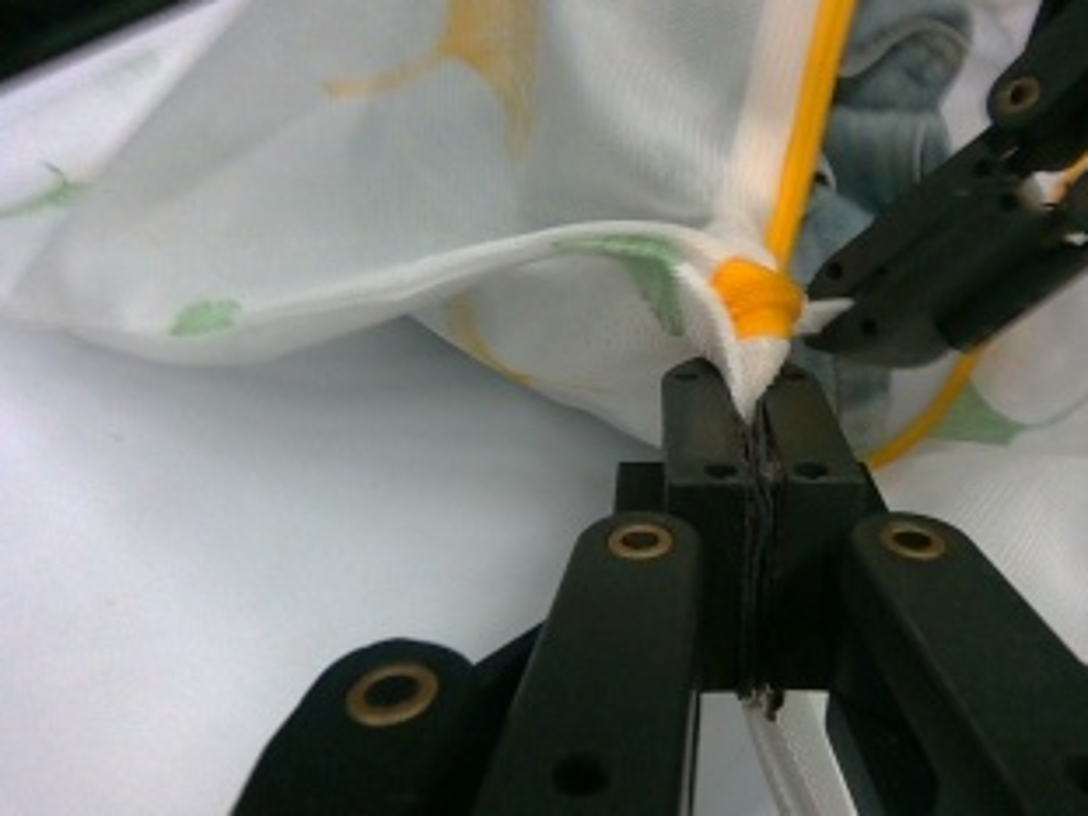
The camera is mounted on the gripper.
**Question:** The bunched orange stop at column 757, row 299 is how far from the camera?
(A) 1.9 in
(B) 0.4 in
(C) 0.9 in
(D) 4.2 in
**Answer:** D

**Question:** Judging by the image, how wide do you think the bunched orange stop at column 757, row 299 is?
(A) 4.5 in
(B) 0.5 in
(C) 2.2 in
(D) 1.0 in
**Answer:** B

